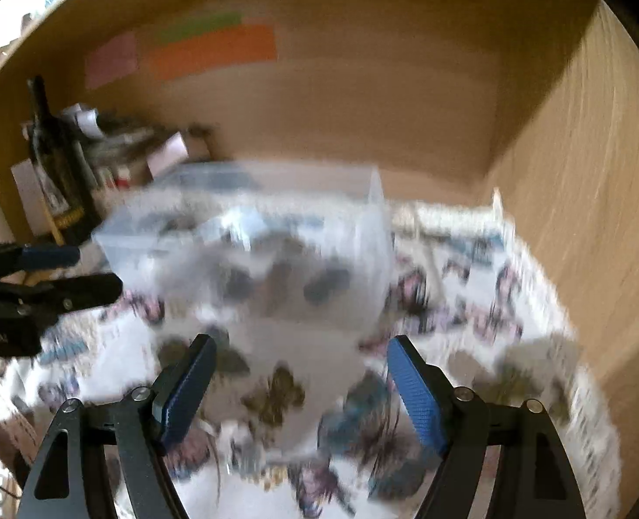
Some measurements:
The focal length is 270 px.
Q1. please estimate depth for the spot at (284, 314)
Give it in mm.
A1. Approx. 212 millimeters

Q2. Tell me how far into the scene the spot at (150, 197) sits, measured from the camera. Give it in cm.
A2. Approx. 26.2 centimeters

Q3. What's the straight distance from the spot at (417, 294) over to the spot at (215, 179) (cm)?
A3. Approx. 26.4 centimeters

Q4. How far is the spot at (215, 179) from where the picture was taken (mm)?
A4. Approx. 307 millimeters

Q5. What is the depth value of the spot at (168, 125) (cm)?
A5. Approx. 35.1 centimeters

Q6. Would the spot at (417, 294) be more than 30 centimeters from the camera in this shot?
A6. No

